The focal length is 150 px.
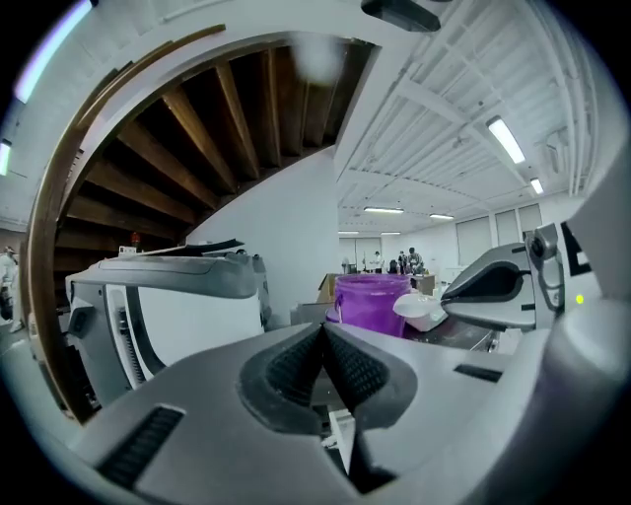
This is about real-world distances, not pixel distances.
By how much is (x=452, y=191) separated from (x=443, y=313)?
416.8 cm

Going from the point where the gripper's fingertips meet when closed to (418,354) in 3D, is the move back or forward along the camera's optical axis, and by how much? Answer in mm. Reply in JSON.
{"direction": "back", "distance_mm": 58}

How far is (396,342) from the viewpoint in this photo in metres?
0.07

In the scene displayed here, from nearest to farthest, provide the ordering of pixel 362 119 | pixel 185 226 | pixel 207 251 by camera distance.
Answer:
1. pixel 207 251
2. pixel 362 119
3. pixel 185 226

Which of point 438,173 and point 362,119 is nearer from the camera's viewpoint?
point 362,119

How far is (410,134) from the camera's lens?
145.7 cm

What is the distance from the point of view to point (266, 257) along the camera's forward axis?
1.52m

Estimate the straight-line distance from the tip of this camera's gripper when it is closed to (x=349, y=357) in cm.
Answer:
3.9

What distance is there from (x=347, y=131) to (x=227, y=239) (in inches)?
66.40

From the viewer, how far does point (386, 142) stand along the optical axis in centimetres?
166.5

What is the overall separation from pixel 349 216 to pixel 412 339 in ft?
13.06

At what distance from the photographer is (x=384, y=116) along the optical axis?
4.118 feet

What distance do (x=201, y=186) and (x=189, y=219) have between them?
396 mm

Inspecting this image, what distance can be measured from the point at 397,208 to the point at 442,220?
2080mm

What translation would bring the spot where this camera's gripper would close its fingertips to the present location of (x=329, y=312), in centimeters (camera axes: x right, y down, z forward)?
(3.4, 18.5, 43.5)

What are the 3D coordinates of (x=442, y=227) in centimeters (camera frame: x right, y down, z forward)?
(443.6, -81.7, 442.9)

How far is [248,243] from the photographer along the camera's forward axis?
147.1cm

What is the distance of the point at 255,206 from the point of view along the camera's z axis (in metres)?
1.48

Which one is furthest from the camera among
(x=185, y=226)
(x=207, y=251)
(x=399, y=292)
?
(x=185, y=226)

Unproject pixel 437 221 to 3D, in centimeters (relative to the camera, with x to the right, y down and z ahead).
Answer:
(404.0, -97.7, 425.3)

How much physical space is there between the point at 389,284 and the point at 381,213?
4.20m

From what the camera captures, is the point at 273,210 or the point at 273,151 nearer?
the point at 273,151

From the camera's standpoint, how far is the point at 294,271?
1605mm

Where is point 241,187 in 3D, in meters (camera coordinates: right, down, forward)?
(-0.823, -0.660, 1.408)

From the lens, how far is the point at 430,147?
160.7 centimetres

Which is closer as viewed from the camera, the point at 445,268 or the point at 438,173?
the point at 438,173

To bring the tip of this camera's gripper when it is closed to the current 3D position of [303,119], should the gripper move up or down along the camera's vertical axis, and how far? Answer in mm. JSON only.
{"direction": "up", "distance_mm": 1168}
